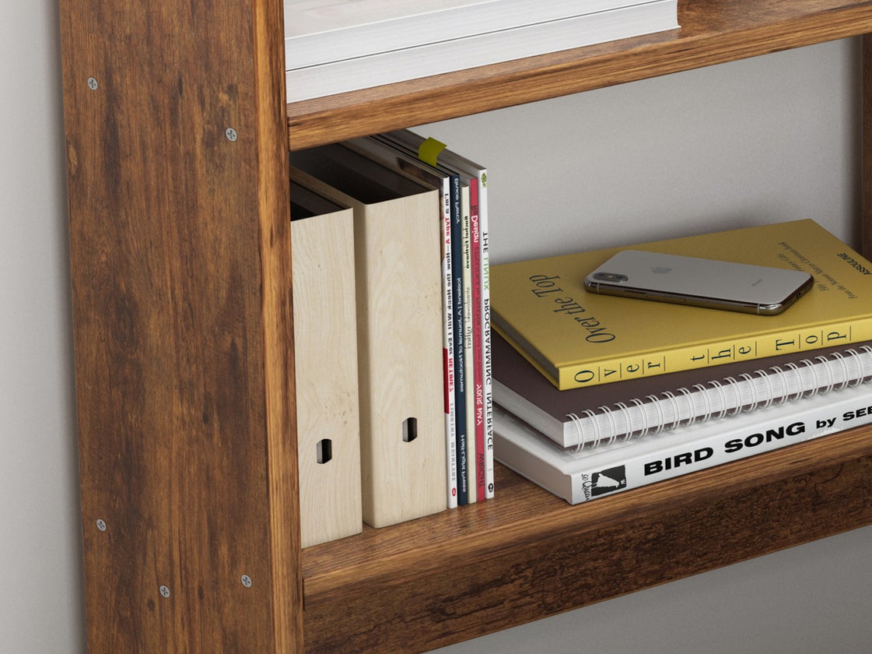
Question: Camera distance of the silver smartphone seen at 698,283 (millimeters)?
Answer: Approximately 1633 mm.

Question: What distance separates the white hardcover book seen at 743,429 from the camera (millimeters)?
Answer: The white hardcover book seen at 743,429 sits about 1521 mm away.

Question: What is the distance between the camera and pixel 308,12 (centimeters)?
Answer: That's 135.6 cm.

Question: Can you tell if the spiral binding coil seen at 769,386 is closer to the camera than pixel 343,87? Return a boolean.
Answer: false

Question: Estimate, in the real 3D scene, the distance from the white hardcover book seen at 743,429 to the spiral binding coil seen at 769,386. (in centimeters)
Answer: Close to 3.5 cm.

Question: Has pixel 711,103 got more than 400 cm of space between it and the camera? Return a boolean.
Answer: false

